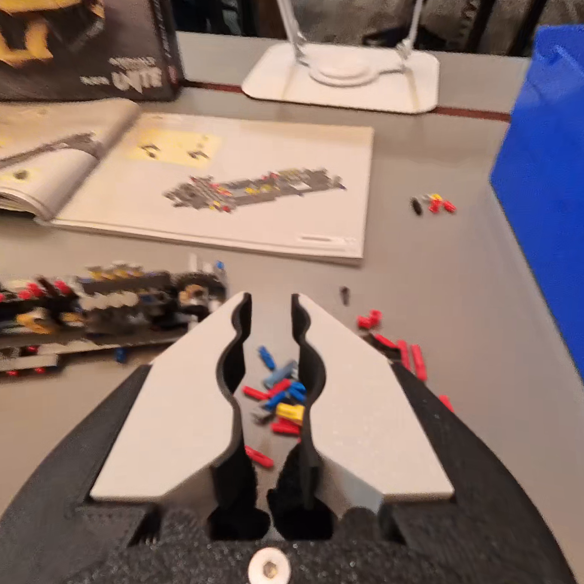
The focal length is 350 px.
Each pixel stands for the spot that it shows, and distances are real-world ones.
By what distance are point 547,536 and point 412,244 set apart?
24.2 cm

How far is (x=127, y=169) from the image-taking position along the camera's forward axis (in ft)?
1.102

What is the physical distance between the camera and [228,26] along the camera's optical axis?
86.88 inches

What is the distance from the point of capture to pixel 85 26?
385 mm

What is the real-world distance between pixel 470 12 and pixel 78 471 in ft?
6.602

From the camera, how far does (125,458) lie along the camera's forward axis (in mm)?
65

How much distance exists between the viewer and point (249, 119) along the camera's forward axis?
410 mm

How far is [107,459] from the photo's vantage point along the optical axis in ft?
0.210

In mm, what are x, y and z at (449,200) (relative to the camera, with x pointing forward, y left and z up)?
(315, -132, 74)

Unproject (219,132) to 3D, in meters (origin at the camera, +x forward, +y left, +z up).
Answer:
(0.384, 0.078, 0.164)

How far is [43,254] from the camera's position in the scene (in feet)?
0.887

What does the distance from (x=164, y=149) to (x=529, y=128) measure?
310 millimetres

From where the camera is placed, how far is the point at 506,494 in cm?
6.1

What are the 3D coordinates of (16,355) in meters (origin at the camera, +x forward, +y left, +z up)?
(0.202, 0.172, -0.041)

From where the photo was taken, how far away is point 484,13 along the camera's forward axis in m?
1.576

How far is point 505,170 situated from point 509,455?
228 mm
